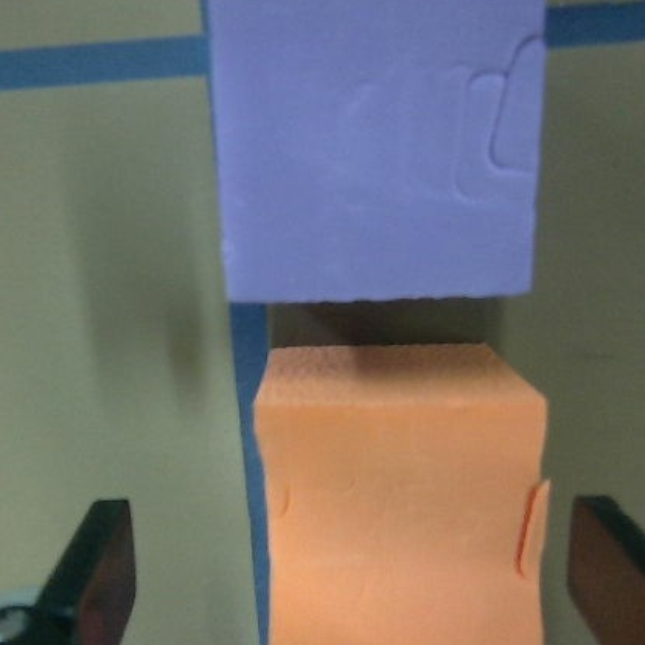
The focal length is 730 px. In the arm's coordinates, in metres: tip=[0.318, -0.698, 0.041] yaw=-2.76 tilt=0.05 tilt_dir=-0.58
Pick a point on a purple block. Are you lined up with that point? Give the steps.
Purple block: at (376, 90)
Where the gripper would land: (351, 514)
Error right in the picture ~ 0.005 m
Error up in the picture ~ 0.087 m
Picture right, in the arm's axes = (cos(yaw), sin(yaw)) = (cos(-2.76), sin(-2.76)) = (-0.928, -0.372)
Picture up, in the arm's axes = (-sin(yaw), cos(yaw)) = (0.372, -0.928)
Move = error right * picture right + error up * picture up = 0.005 * (-0.928, -0.372) + 0.087 * (0.372, -0.928) = (0.028, -0.083) m
Goal = tip + move = (0.318, -0.698) + (0.028, -0.083) = (0.346, -0.781) m
Length of the move = sqrt(0.028**2 + (-0.083)**2) = 0.088 m
Lined up (within 0.02 m)? 0.088 >= 0.02, so no
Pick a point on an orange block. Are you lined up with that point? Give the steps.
Orange block: at (407, 495)
Where the gripper would land: (351, 514)
Error right in the picture ~ 0.011 m
Error up in the picture ~ 0.009 m
Picture right, in the arm's axes = (cos(yaw), sin(yaw)) = (cos(-2.76), sin(-2.76)) = (-0.928, -0.372)
Picture up, in the arm's axes = (-sin(yaw), cos(yaw)) = (0.372, -0.928)
Move = error right * picture right + error up * picture up = 0.011 * (-0.928, -0.372) + 0.009 * (0.372, -0.928) = (-0.007, -0.012) m
Goal = tip + move = (0.318, -0.698) + (-0.007, -0.012) = (0.311, -0.710) m
Length of the move = sqrt((-0.007)**2 + (-0.012)**2) = 0.014 m
Lined up (within 0.02 m)? 0.014 < 0.02, so yes
